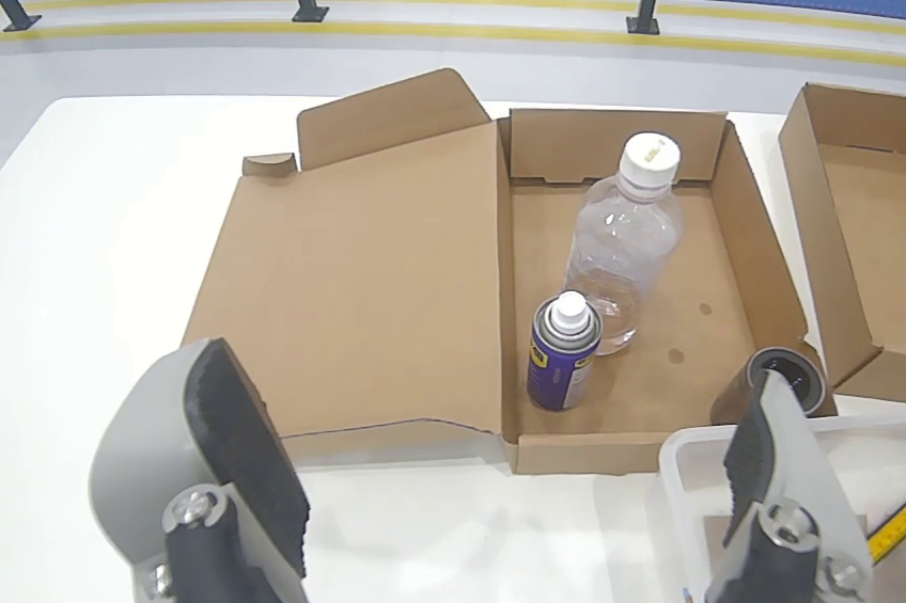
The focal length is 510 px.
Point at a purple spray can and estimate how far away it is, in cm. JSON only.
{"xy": [560, 352], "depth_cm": 31.9}
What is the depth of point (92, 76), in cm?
206.2
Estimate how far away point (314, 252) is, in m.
0.449
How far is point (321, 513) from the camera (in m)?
0.357
